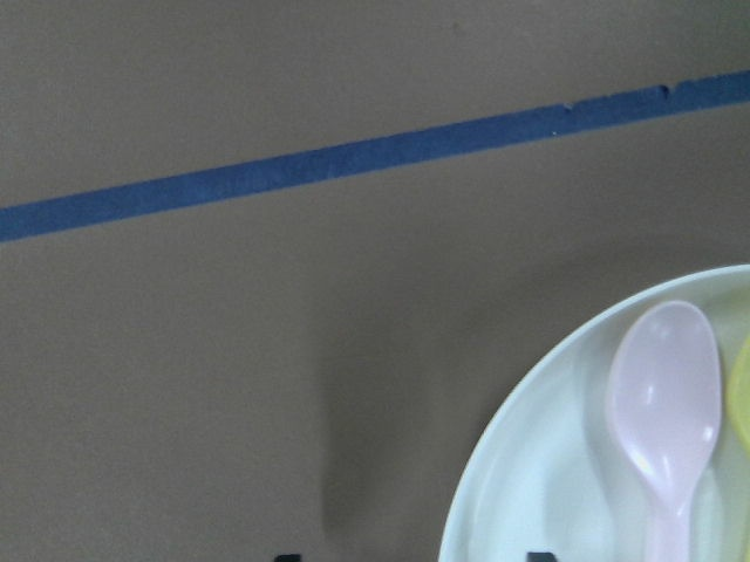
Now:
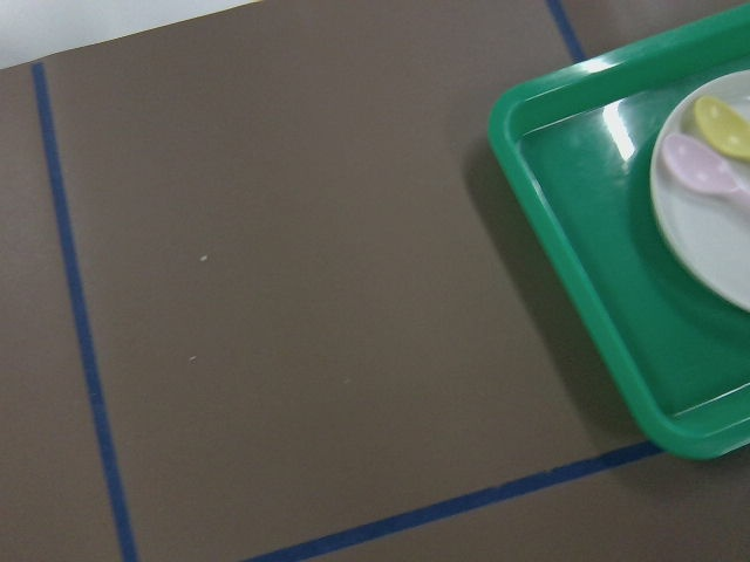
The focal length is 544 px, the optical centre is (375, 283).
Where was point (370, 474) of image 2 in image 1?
[386, 29]
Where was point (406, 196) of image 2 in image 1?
out of view
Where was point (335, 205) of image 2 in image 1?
out of view
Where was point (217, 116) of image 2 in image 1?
out of view
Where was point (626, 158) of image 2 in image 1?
out of view
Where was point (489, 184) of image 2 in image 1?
out of view
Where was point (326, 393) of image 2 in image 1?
out of view
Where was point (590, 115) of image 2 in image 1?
out of view
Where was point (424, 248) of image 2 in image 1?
out of view
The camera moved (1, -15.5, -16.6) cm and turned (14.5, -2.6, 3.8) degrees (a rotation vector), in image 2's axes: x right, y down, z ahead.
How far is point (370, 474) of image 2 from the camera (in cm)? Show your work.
In image 1: (386, 29)
Lens distortion: small
With the camera's turn undone = (386, 29) rotated by (-14.5, 2.6, -3.8) degrees = (398, 181)
Shift in y = 181 - 474 = -293 px
Pixels from centre = 181 - 283 = -102 px
Depth = (focal length * move down - pixels from centre * move ahead) / shift = (544 * (-15.5) - (-102) * (-16.6)) / (-293) = (-8432 - 1693.2) / (-293) = -10125.2 / (-293) = 34.6 cm
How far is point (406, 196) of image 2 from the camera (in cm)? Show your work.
In image 1: out of view, so can't triangulate
Depth ~ 38.8 cm
